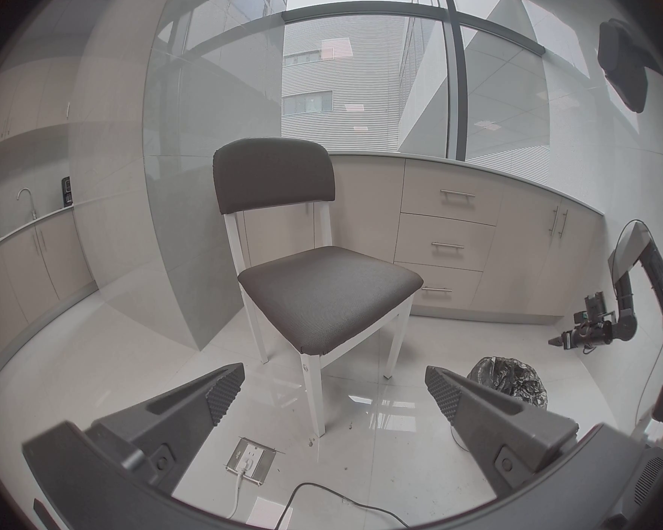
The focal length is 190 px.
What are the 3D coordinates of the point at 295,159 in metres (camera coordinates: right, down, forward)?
(-0.106, -0.318, 0.540)

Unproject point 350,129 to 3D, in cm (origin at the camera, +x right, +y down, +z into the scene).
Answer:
(13.2, -93.0, 117.6)

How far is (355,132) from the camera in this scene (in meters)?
1.180

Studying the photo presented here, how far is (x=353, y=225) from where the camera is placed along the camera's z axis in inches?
33.57

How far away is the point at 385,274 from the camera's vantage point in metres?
0.475

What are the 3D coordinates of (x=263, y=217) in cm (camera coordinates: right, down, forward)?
(-33.6, -23.6, 92.1)

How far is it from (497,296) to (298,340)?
3.486 feet

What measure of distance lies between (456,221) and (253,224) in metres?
0.952

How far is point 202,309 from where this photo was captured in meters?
0.752

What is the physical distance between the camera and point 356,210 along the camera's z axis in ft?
2.700

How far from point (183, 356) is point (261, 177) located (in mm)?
831

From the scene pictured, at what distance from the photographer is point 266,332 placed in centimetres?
89.2

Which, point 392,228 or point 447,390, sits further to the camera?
point 392,228

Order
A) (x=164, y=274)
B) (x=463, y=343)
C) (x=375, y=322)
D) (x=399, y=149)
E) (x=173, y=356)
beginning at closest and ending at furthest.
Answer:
(x=375, y=322) → (x=164, y=274) → (x=173, y=356) → (x=463, y=343) → (x=399, y=149)

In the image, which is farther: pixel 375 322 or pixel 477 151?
pixel 477 151

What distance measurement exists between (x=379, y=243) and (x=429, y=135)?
90.5cm

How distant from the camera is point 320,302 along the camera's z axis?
0.370 m

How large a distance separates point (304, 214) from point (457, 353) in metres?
0.965

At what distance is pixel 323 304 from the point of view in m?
0.365

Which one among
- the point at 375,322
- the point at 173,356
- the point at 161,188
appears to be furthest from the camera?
the point at 173,356

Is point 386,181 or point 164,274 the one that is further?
point 386,181

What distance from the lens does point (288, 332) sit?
1.020ft

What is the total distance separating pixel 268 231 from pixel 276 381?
687 millimetres
